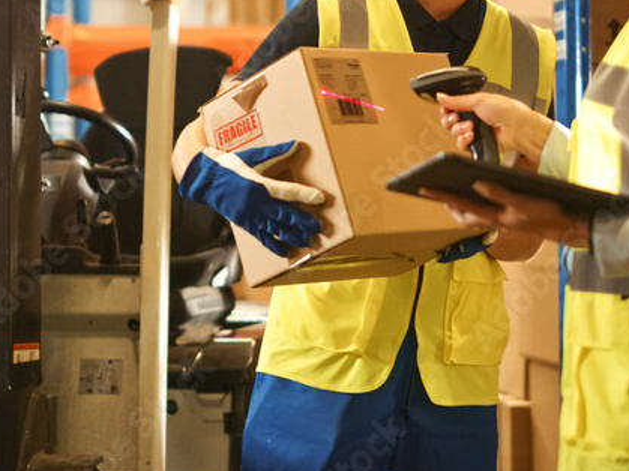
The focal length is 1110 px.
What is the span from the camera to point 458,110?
188 cm

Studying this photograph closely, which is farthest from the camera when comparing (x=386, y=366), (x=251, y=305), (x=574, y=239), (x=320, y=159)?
(x=251, y=305)

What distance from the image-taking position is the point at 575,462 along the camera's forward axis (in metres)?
1.48

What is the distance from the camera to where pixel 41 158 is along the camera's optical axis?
317 cm

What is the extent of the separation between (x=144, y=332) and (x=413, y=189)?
1.54m

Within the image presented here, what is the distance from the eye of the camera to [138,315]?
3165mm

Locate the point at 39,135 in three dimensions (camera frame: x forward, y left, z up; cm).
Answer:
(285, 72, 26)

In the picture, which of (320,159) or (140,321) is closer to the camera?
(320,159)

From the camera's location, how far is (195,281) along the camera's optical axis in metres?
3.71

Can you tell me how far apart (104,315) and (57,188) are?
0.44 meters

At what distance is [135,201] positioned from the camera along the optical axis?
359cm

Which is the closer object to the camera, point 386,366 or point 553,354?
point 386,366

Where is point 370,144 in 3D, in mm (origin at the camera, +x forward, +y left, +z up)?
(1905, -93, 155)

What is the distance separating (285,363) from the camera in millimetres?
2266

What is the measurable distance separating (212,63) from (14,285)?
4.08 ft

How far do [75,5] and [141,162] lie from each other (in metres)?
5.43

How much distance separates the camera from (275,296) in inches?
93.1

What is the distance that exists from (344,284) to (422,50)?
55cm

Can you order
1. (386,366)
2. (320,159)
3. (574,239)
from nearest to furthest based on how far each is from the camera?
(574,239)
(320,159)
(386,366)

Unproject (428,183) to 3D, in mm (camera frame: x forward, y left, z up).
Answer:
(1408, -141, 65)

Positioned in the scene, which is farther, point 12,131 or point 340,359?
point 12,131

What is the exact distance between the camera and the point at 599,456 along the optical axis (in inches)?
56.9

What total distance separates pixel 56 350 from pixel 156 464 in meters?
0.56
